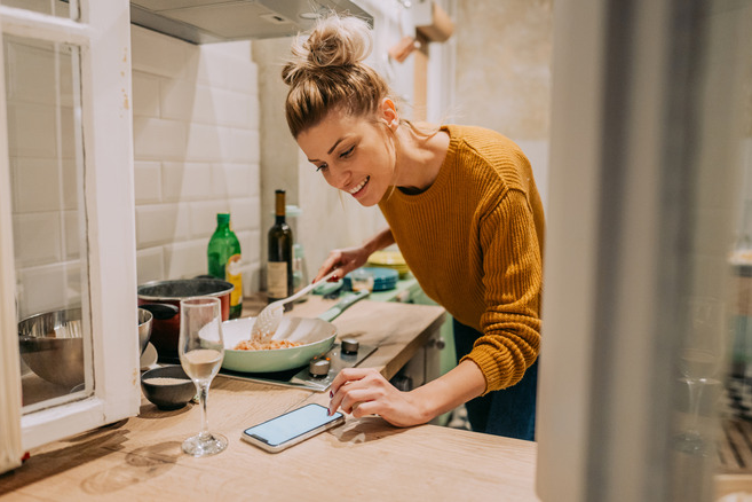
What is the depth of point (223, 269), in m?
1.733
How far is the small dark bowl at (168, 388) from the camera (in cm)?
100.9
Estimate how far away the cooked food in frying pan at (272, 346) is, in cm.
129.4
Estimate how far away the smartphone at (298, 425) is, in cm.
93.0
